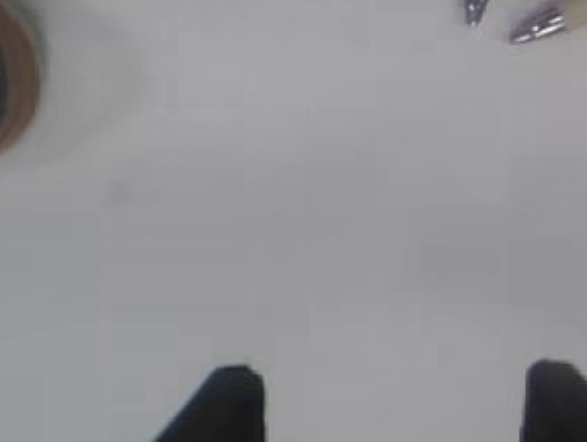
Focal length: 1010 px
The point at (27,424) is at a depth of 0.338 m.
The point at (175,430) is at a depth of 0.103 m.
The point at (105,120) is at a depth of 0.315 m.
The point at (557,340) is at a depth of 0.318 m.
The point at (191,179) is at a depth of 0.317 m.
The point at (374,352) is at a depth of 0.324 m.
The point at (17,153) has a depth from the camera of 0.320 m.
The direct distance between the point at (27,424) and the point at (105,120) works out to 0.102 m.
